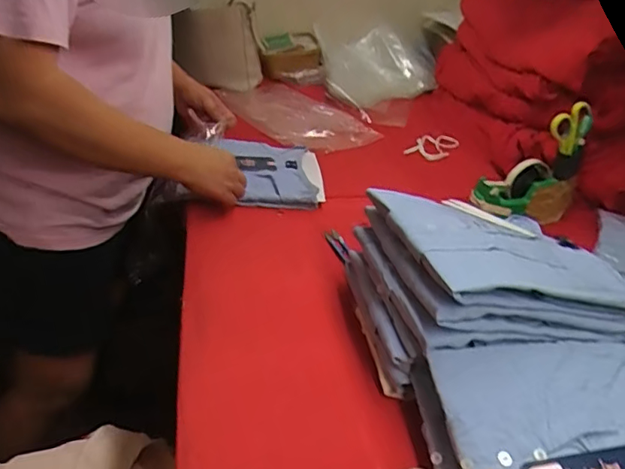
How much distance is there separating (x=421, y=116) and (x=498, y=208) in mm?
513

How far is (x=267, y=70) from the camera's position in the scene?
1576 millimetres

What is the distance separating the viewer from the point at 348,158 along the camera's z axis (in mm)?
1122

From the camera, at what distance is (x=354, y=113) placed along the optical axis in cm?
133.6

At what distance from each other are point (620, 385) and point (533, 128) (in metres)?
0.627

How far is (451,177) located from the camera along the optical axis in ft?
3.749

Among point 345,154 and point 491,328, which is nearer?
point 491,328

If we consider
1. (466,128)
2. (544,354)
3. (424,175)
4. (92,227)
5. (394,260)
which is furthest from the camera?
(466,128)

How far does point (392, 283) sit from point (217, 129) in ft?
1.853

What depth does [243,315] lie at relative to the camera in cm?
73.9

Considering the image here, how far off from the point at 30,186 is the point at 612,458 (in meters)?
0.774

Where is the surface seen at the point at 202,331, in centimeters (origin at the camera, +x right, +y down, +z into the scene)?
(-14.5, 12.7, 68.8)

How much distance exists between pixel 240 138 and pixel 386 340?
1.995 feet

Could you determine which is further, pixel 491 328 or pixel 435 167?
pixel 435 167

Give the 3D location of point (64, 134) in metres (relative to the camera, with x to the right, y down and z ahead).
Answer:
(-0.315, -0.127, 0.650)

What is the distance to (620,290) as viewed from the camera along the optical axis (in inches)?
23.21

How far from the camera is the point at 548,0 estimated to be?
137.3 cm

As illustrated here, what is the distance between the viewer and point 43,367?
935mm

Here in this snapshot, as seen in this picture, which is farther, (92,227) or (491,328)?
(92,227)

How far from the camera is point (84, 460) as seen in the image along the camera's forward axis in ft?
2.292

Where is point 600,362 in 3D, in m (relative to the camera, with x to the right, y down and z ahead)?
(0.290, 0.130, 0.560)

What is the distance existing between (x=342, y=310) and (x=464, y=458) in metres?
0.343

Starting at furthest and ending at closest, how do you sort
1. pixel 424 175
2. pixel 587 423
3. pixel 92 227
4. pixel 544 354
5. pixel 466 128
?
pixel 466 128
pixel 424 175
pixel 92 227
pixel 544 354
pixel 587 423
